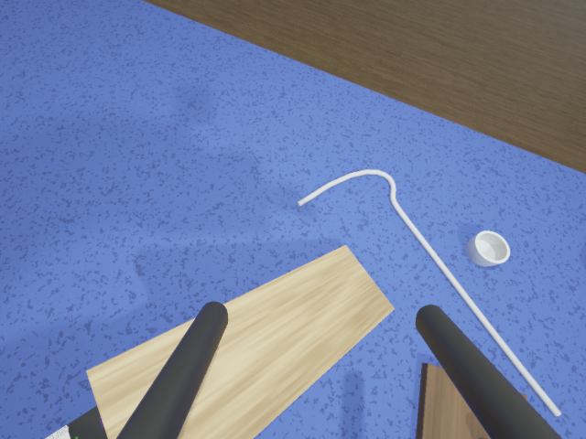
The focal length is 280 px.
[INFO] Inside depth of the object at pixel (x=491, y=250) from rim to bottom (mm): 15
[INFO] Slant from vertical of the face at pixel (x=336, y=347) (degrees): 63
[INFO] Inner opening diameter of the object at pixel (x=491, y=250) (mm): 28
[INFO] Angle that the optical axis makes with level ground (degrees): 64
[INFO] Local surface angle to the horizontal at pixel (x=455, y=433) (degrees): 0
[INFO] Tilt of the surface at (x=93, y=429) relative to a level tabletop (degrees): 0
